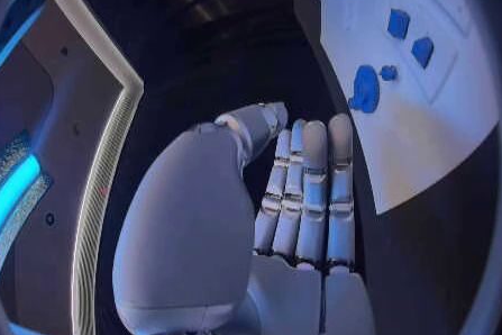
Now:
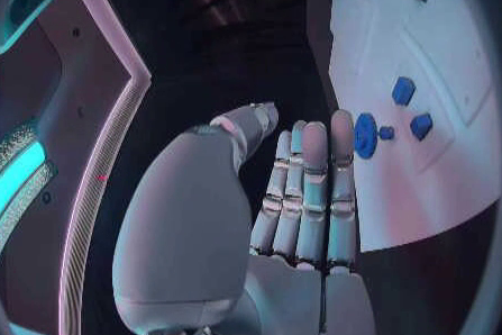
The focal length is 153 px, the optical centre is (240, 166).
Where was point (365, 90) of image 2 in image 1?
[359, 42]
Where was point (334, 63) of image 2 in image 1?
[324, 29]
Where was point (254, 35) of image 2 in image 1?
[242, 26]
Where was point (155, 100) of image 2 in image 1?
[150, 107]
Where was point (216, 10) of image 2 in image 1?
[200, 8]
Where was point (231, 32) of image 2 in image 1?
[220, 26]
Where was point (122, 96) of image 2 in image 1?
[117, 107]
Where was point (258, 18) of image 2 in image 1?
[245, 8]
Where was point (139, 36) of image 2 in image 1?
[128, 45]
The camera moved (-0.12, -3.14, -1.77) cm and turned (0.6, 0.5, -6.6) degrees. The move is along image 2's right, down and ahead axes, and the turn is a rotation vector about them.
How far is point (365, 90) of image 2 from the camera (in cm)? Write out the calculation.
Same point in image 1: (359, 42)
Lens distortion: too large to triangulate
Depth by eye ≈ 17.8 cm
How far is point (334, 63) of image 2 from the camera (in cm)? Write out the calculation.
Same point in image 1: (324, 29)
Lens distortion: too large to triangulate
Depth by eye ≈ 28.4 cm
